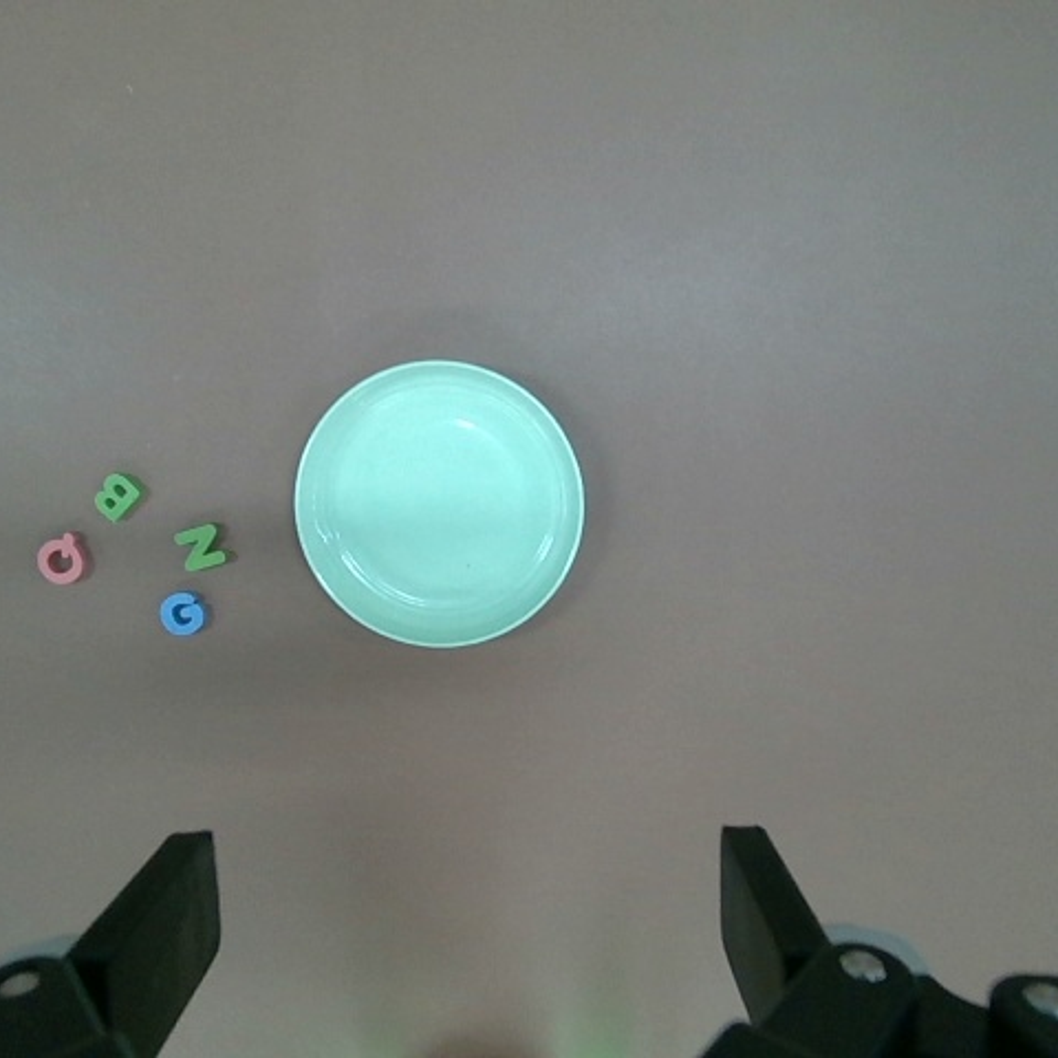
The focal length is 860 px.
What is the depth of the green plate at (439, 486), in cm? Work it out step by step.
Real span ≈ 19.7 cm
Opposite edges: (296, 504), (583, 504)
Span in the image = 583 − 296 = 287 px
Depth = focal length × real span ÷ span in the image = 860 × 19.7 ÷ 287 = 59.0 cm
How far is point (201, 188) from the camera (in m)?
0.575
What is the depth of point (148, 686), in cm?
63.2
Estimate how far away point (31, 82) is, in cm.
56.5
